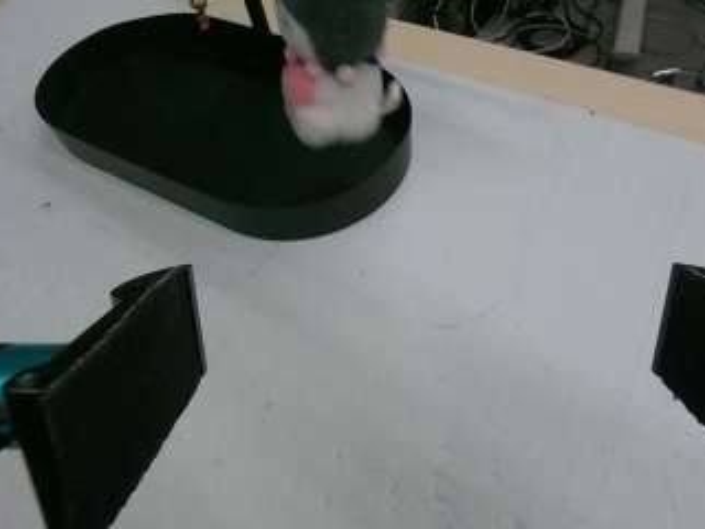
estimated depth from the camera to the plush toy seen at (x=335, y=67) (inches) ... 9
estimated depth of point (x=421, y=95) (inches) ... 14
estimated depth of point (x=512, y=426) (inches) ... 8
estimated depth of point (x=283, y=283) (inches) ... 11
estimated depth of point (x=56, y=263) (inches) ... 12
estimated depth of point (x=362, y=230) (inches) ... 11
